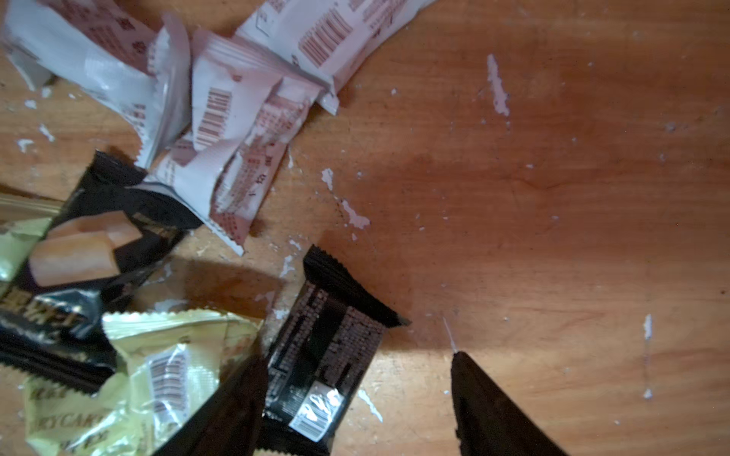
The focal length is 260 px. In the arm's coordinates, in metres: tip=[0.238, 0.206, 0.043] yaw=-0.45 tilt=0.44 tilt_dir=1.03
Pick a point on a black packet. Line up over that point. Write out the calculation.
Black packet: at (54, 342)
Where the gripper would land: (357, 348)
Error right in the picture ~ -0.110 m
Error up in the picture ~ 0.009 m
Picture right, in the arm's axes = (cos(yaw), sin(yaw)) = (cos(-0.45), sin(-0.45)) = (0.900, -0.435)
Picture up, in the arm's axes = (-sin(yaw), cos(yaw)) = (0.435, 0.900)
Move = error right * picture right + error up * picture up = -0.110 * (0.900, -0.435) + 0.009 * (0.435, 0.900) = (-0.095, 0.056) m
Target = tip + move = (0.238, 0.206) + (-0.095, 0.056) = (0.143, 0.262) m
Distance to move = sqrt((-0.095)**2 + 0.056**2) = 0.110 m
Already lined up (within 0.02 m)? 0.110 >= 0.02, so no
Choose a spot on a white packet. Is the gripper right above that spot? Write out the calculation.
White packet: at (82, 40)
Where the gripper would land: (357, 348)
Error right in the picture ~ -0.092 m
Error up in the picture ~ 0.106 m
Picture right, in the arm's axes = (cos(yaw), sin(yaw)) = (cos(-0.45), sin(-0.45)) = (0.900, -0.435)
Picture up, in the arm's axes = (-sin(yaw), cos(yaw)) = (0.435, 0.900)
Move = error right * picture right + error up * picture up = -0.092 * (0.900, -0.435) + 0.106 * (0.435, 0.900) = (-0.037, 0.135) m
Target = tip + move = (0.238, 0.206) + (-0.037, 0.135) = (0.201, 0.341) m
Distance to move = sqrt((-0.037)**2 + 0.135**2) = 0.140 m
Lined up (within 0.02 m)? 0.140 >= 0.02, so no
